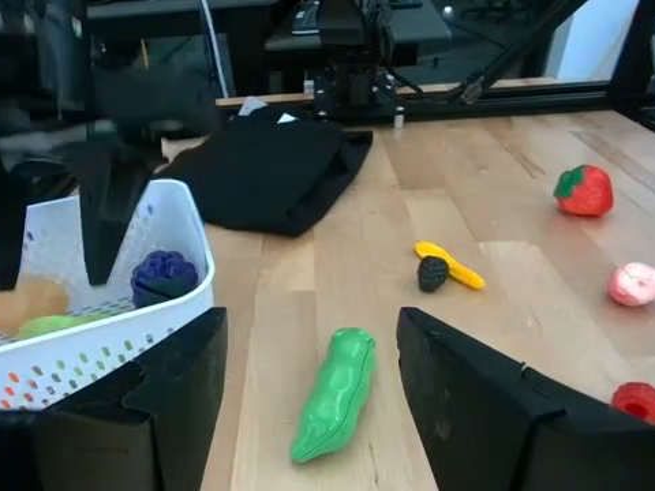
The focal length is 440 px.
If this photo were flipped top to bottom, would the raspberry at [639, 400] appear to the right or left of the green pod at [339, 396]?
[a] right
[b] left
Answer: [a] right
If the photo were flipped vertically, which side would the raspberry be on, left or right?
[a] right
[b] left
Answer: [a] right
